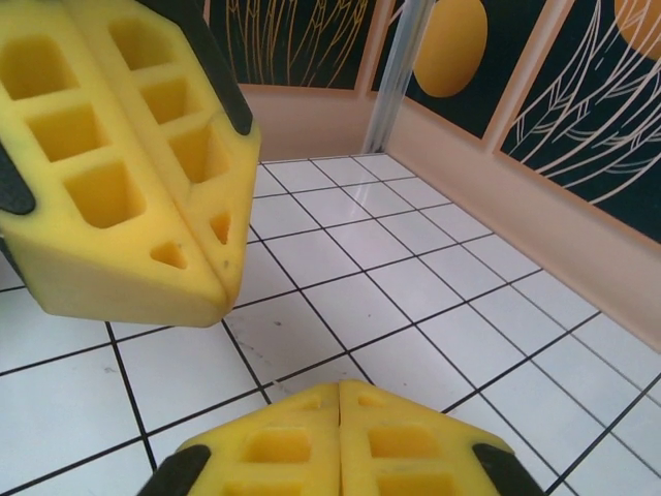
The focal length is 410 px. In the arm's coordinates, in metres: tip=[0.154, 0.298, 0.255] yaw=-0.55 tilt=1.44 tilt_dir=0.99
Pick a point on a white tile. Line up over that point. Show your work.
White tile: pixel (65, 407)
Where the gripper would land: below the picture
Offset right in the picture ≈ -0.162 m
Offset up in the picture ≈ 0.136 m
Picture right, in the arm's axes = (cos(yaw), sin(yaw)) = (cos(-0.55), sin(-0.55)) = (0.853, -0.523)
Picture up, in the arm's axes = (-sin(yaw), cos(yaw)) = (0.523, 0.853)
Move = offset right · picture right + offset up · picture up = -0.162 · (0.853, -0.523) + 0.136 · (0.523, 0.853) = (-0.067, 0.201) m
New position = tip + move = (0.154, 0.298) + (-0.067, 0.201) = (0.087, 0.499) m
Length of the move = √((-0.067)² + 0.201²) = 0.212 m
Lined up already (within 0.02 m)? 0.212 ≥ 0.02, so no
